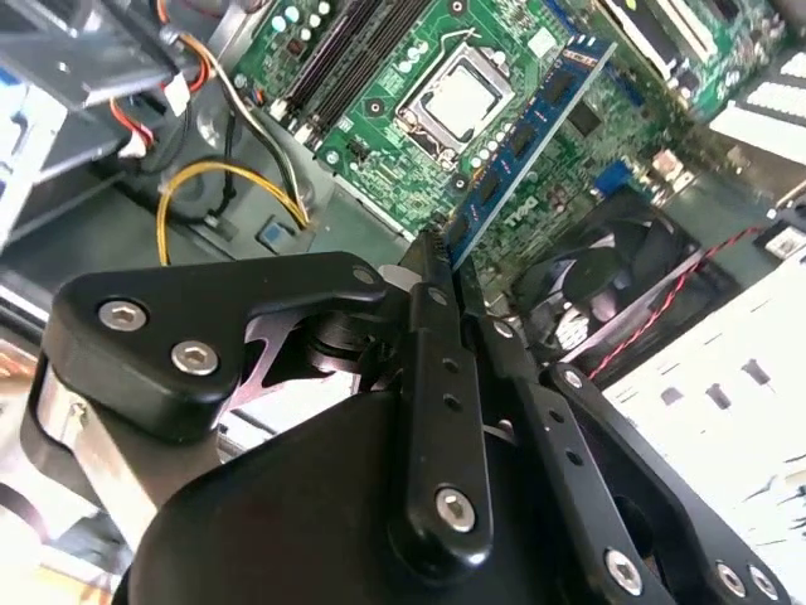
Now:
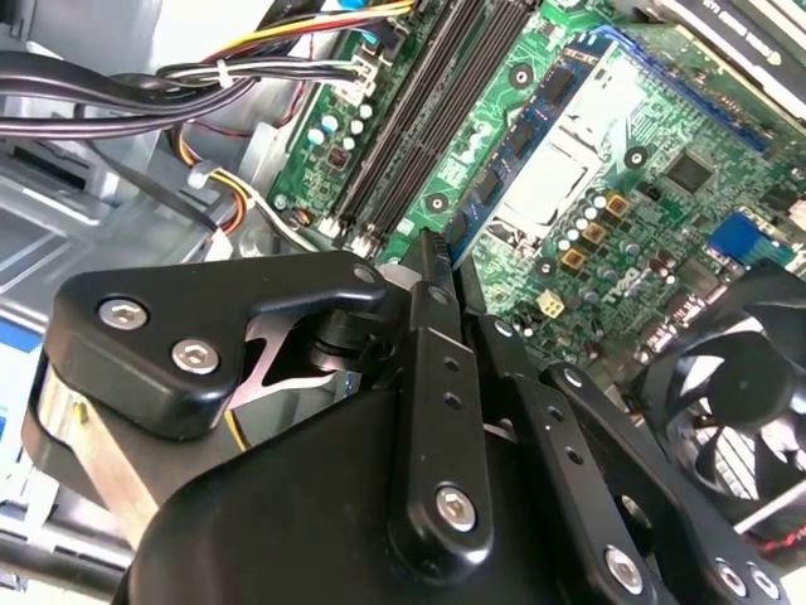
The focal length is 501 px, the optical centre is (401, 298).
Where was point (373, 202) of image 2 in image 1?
[320, 96]
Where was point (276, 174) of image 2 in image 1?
[240, 56]
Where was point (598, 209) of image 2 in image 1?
[506, 134]
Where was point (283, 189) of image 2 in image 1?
[245, 70]
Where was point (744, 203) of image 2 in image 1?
[625, 153]
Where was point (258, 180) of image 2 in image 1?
[224, 58]
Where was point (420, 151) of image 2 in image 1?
[365, 55]
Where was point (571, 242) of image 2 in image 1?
[482, 161]
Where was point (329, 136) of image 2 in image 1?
[290, 28]
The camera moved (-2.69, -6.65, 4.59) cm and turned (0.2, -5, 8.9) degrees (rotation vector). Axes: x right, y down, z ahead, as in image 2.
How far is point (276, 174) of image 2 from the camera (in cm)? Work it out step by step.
Same point in image 1: (240, 56)
Lens distortion: small
Without the rotation = (240, 56) rotated by (-0.2, 5, -8.9) degrees = (253, 88)
Shift in y = 88 − 174 = -86 px
Pixels from centre = 88 − 298 = -210 px
Depth = (focal length × move down − pixels from centre × move ahead) ÷ shift = (501 × (-6.65) − (-210) × 4.59) ÷ (-86) = (-3331.65 − (-963.9)) ÷ (-86) = -2367.75 ÷ (-86) = 27.5 cm
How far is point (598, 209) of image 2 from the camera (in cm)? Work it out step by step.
Same point in image 1: (506, 134)
Lens distortion: small
Without the rotation = (506, 134) rotated by (-0.2, 5, -8.9) degrees = (525, 115)
Shift in y = 115 − 209 = -94 px
Pixels from centre = 115 − 298 = -183 px
Depth = (focal length × move down − pixels from centre × move ahead) ÷ shift = (501 × (-6.65) − (-183) × 4.59) ÷ (-94) = (-3331.65 − (-839.97)) ÷ (-94) = -2491.68 ÷ (-94) = 26.5 cm
